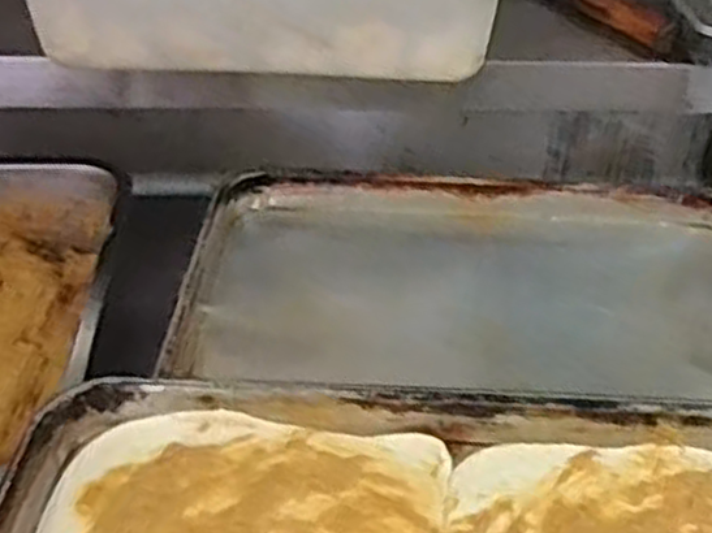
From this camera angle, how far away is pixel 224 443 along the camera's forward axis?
517 millimetres

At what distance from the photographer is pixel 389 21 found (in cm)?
61.9

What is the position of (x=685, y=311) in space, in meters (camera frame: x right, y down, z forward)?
(0.226, 0.031, 0.653)

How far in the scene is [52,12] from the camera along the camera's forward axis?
2.101 feet

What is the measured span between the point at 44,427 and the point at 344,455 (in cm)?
15.2

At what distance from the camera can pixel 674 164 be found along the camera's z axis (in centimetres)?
109.8

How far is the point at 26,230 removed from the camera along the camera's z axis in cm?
87.3

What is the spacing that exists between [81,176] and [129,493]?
0.448 meters

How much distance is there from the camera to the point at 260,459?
0.511m

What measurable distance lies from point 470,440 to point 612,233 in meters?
0.262

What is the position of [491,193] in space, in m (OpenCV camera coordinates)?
(0.104, -0.056, 0.731)

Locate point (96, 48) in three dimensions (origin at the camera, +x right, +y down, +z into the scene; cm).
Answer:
(-17.3, -14.7, 65.5)

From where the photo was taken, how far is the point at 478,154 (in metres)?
1.065

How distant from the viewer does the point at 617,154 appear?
1096 mm

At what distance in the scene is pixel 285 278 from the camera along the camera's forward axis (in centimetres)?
67.7

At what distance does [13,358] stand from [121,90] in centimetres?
23.8

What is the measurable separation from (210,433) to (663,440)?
239 mm

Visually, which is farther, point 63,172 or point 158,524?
point 63,172

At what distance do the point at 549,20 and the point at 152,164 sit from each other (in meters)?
0.476
